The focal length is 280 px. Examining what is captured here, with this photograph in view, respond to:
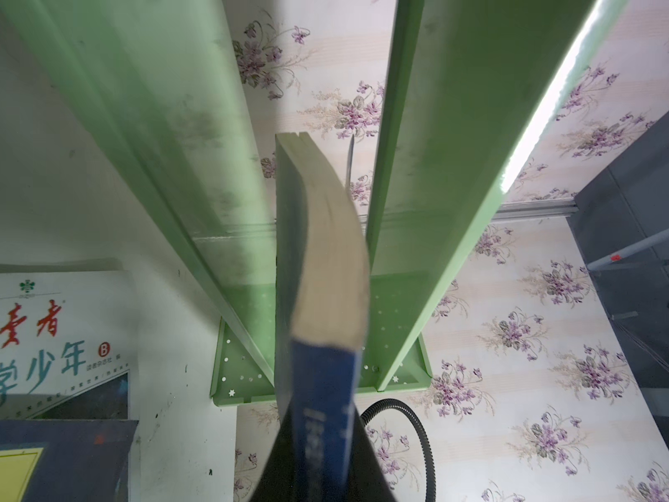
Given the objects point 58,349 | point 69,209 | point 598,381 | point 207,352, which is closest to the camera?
point 58,349

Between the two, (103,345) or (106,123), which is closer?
(106,123)

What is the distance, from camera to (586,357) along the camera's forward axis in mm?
728

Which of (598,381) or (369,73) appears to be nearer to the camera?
(369,73)

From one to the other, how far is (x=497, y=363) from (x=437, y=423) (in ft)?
0.680

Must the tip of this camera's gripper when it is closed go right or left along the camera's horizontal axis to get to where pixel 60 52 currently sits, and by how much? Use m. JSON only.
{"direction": "left", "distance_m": 0.069}

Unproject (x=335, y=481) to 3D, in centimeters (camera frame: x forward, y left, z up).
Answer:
(6.1, 0.0, -4.6)

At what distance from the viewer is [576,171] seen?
0.745 m

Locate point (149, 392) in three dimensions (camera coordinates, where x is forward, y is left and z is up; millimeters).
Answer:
(290, 195, -139)

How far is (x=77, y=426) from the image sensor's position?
0.177m

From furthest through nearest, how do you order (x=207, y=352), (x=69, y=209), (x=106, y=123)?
(x=207, y=352)
(x=69, y=209)
(x=106, y=123)

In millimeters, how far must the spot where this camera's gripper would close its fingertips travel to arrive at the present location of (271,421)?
646

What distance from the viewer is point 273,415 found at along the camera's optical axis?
647mm

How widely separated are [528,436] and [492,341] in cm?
19.6

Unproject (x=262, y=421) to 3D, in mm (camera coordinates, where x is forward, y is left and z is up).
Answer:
(641, 166, -364)

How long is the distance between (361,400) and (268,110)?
0.613 m

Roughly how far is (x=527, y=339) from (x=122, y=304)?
2.802ft

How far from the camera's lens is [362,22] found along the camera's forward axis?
0.394 m

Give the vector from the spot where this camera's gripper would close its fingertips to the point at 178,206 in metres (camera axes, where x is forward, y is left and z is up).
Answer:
(0.032, 0.067, 0.069)

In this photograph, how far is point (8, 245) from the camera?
0.531 ft

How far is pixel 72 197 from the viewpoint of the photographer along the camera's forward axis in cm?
21.0

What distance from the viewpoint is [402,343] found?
0.290 metres

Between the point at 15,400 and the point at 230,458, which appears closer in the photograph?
the point at 15,400

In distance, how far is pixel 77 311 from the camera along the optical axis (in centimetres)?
20.0

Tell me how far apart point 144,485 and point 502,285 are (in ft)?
2.728

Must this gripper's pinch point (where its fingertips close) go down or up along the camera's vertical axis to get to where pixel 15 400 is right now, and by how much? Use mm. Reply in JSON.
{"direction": "down", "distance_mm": 32}

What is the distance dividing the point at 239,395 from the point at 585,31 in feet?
1.678
